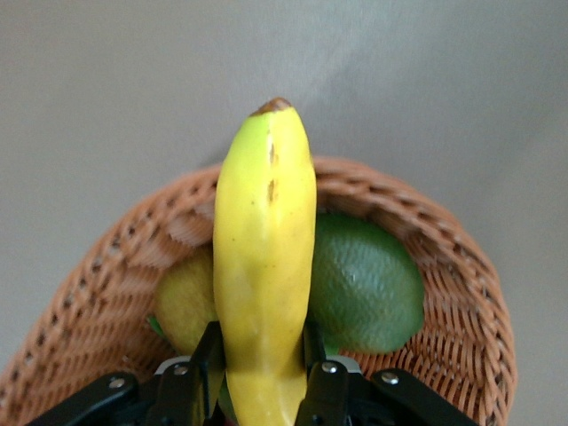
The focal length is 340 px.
The green fruit at 369,284 lies at a distance from the banana at 264,265 of about 2.3in.
The estimated depth of the green fruit at 369,284 from the camera is 6.2in.
In camera coordinates, the banana at 264,265 has a depth of 4.8in.
